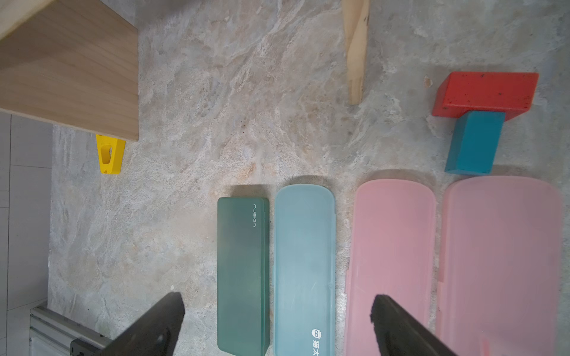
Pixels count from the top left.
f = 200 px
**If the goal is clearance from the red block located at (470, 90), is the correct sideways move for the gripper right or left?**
Left

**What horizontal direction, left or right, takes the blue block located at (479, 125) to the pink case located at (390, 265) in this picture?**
Left

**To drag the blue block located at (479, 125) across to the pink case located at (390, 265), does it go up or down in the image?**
Down

